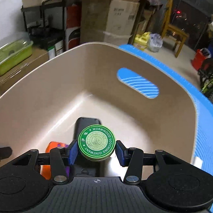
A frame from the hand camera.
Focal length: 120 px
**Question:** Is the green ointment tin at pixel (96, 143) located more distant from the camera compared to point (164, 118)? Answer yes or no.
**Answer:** no

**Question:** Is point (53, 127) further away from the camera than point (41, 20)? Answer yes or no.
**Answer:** no

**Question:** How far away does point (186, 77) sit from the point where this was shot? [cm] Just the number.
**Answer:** 130.2

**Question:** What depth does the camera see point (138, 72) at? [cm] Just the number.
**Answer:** 19.4

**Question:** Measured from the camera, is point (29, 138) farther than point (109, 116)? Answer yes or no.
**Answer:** no

